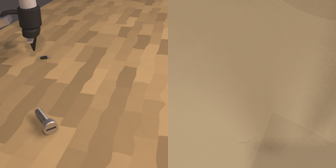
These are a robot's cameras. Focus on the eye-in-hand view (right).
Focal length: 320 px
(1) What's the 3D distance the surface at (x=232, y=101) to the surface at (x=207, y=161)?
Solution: 2.6 centimeters
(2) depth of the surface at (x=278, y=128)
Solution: 11.6 centimeters
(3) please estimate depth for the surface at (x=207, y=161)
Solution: 12.2 centimeters
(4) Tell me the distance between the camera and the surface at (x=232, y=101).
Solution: 11.4 centimeters
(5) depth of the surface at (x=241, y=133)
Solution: 11.8 centimeters
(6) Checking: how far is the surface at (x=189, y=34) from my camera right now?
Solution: 10.8 centimeters
